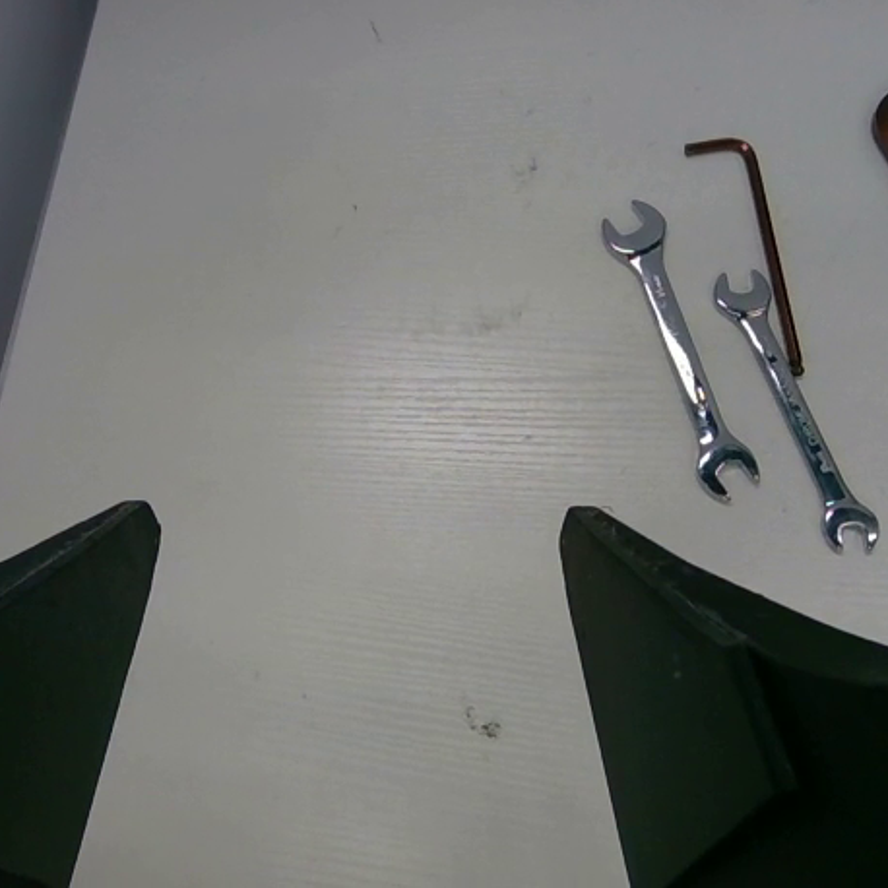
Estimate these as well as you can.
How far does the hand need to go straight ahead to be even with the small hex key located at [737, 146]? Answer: Around 26.1cm to go.
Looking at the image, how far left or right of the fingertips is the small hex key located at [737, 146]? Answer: From here, 17.7cm to the right.
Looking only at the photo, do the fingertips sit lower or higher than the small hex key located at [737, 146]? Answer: The fingertips are lower in the photo.
